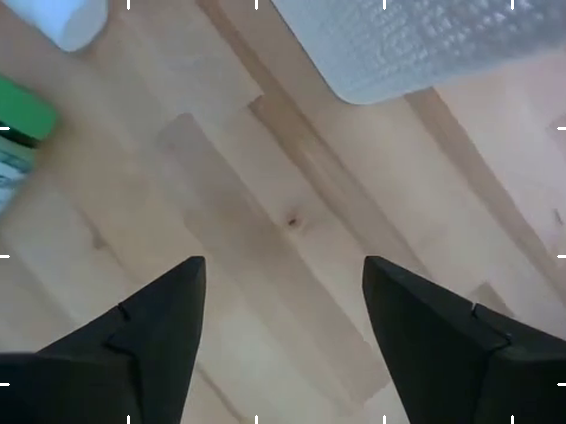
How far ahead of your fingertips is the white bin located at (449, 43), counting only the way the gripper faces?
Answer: 2.4 cm
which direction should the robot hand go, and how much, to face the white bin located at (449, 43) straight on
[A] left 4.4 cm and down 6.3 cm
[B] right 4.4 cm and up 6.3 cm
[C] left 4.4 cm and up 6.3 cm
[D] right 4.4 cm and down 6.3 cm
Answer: B
